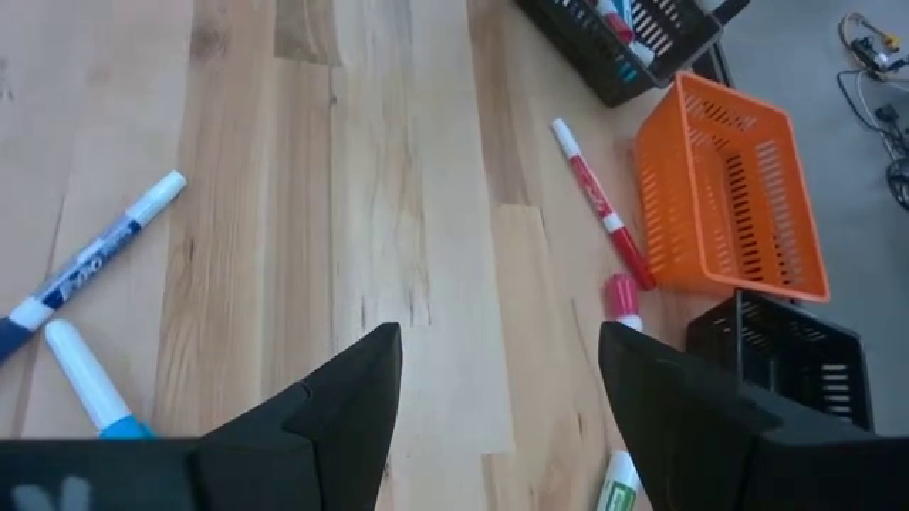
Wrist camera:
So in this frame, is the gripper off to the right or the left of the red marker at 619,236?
left
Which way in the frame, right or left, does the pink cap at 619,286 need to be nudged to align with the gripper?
left
